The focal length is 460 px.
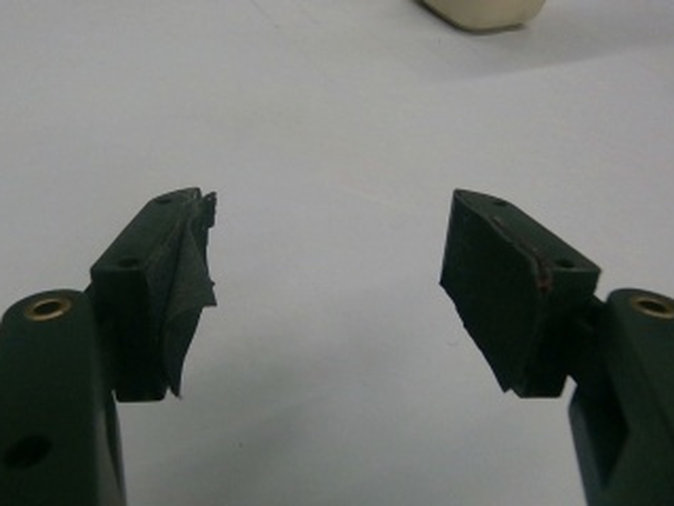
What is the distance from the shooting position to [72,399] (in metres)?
0.06

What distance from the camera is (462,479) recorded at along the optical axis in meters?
0.13

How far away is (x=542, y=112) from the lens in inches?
10.93

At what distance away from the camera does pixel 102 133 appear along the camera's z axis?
19.7 centimetres

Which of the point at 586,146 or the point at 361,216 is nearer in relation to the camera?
the point at 361,216

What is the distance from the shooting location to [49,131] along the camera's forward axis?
7.57 inches

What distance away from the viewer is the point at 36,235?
15.6 centimetres

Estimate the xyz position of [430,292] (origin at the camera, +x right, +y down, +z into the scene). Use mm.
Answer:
(35, 15, 174)

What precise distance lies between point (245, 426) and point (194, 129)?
142mm

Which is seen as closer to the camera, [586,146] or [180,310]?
[180,310]

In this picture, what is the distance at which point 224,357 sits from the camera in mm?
141

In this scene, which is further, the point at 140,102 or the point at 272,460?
the point at 140,102

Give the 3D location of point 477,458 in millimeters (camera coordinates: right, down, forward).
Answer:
(41, 60, 136)

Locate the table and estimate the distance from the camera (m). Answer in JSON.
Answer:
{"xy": [15, 104], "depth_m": 0.200}

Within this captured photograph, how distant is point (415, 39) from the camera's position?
31.5cm

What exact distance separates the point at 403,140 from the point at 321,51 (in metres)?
0.09

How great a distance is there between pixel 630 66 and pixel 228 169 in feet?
1.03

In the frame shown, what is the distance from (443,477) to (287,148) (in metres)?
0.15
